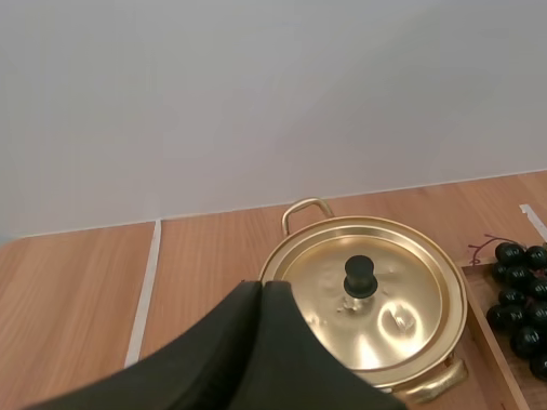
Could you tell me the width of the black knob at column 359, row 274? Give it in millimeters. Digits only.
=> 24
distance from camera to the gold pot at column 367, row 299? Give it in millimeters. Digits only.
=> 333
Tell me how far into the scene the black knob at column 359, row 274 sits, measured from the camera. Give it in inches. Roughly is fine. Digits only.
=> 13
